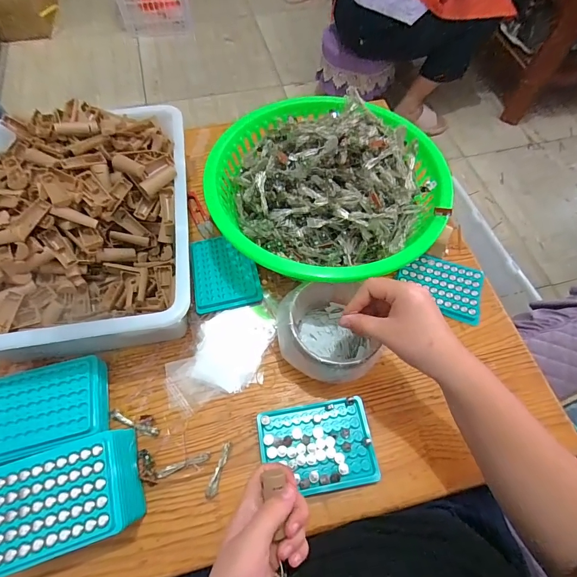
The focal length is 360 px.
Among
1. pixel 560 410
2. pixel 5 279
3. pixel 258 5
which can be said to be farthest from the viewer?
pixel 258 5

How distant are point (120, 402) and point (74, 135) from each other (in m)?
0.351

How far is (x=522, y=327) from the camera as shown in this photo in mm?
636

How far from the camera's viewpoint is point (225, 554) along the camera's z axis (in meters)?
0.270

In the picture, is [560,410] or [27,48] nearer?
[560,410]

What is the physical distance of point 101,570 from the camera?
363mm

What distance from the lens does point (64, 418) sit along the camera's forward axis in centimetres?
40.3

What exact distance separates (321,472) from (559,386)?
436mm

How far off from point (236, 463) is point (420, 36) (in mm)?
1452

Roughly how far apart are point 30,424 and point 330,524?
352 millimetres

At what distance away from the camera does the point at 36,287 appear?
0.412 metres

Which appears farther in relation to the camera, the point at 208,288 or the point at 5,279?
the point at 208,288

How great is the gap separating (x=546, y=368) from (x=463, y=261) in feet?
0.763

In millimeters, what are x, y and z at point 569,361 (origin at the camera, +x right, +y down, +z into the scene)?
(462, 119, 585)

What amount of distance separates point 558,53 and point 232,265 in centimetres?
168.3

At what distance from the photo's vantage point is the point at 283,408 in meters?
0.444

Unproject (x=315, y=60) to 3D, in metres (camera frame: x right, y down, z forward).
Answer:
(0.121, -1.027, 1.597)

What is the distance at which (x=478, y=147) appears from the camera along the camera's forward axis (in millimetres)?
1443

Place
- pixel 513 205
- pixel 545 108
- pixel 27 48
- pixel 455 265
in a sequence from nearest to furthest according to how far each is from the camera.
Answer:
pixel 455 265, pixel 513 205, pixel 545 108, pixel 27 48

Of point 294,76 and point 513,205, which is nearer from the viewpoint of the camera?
point 513,205

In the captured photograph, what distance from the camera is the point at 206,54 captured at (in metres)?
1.591

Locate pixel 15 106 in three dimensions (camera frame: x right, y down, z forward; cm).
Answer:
(-110.6, -73.8, 143.9)

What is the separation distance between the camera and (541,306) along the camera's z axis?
28.21 inches
